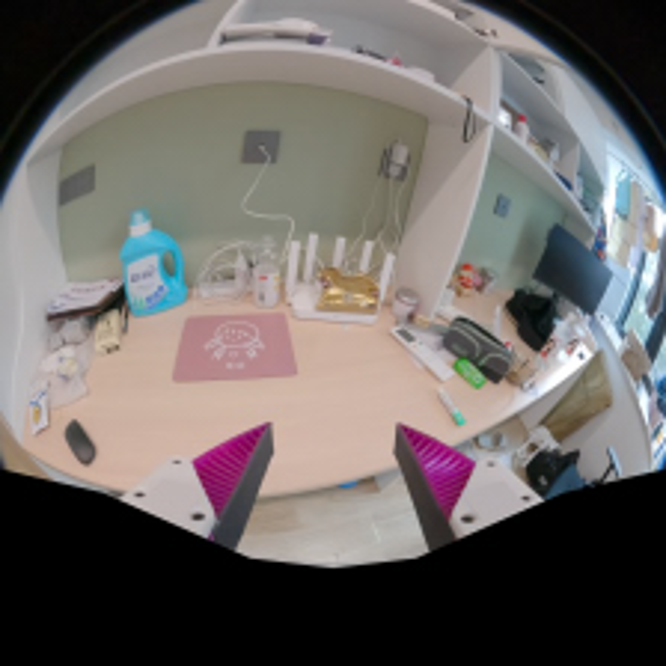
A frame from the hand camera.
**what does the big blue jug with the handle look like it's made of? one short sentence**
It looks like it's made of plastic.

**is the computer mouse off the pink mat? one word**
Yes

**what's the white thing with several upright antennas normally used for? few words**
providing Wi-Fi internet

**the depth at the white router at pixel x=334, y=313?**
roughly 0.652 metres

